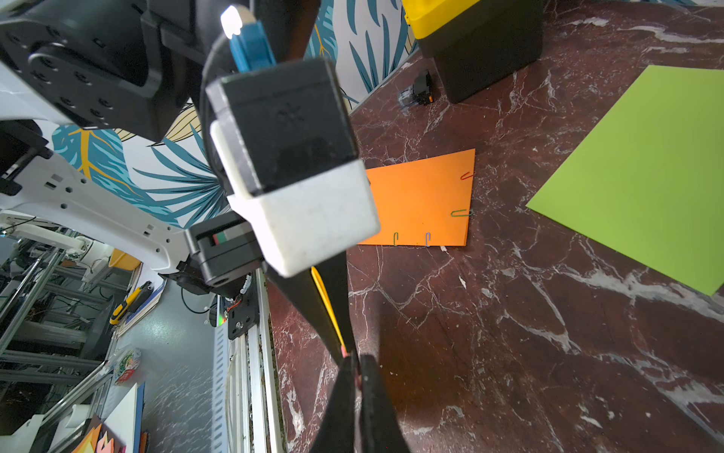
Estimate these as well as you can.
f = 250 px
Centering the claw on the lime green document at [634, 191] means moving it 28 centimetres right and 0 centimetres up.
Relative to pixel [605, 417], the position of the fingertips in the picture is higher.
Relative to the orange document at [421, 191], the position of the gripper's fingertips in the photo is lower.
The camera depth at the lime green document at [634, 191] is 26 centimetres.
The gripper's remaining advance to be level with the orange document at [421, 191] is 32 centimetres.
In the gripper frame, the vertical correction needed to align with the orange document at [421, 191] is 5 centimetres down.
